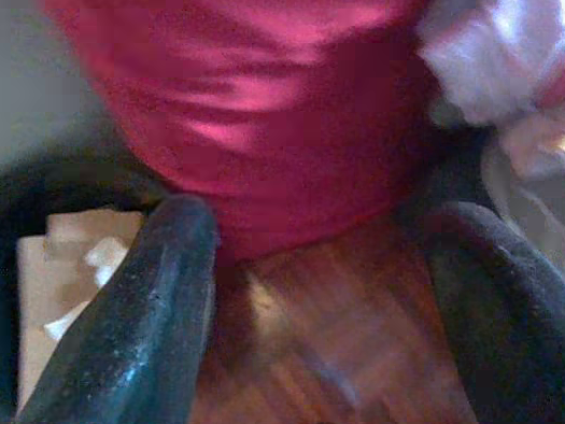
1. Distance, the spot at [72, 264] to the spot at [249, 265]?
Roughly 28cm
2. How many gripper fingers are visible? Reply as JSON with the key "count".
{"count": 2}
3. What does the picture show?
A blurry view between two dark gripper fingers shows shiny red fabric above a brown wooden floor, with cardboard-like tan material at the left and pale, crumpled material at the right.
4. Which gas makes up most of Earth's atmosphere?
Nitrogen
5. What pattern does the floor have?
Wooden parquet
6. Depth of the spot at [158, 104] from the viewer?
Roughly 36cm
7. farther from camera: the spot at [249, 265] or the spot at [72, 264]?
The spot at [249, 265]
